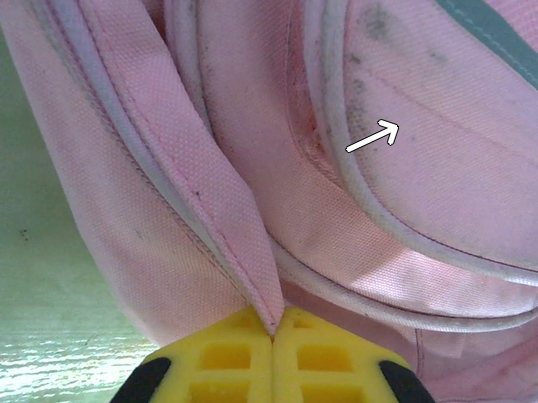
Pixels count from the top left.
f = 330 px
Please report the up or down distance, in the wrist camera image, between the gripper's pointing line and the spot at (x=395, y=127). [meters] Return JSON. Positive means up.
{"up_m": 0.047}
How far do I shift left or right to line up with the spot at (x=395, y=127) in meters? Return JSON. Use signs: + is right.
{"right_m": 0.033}
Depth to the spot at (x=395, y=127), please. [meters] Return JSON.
{"result_m": 0.089}
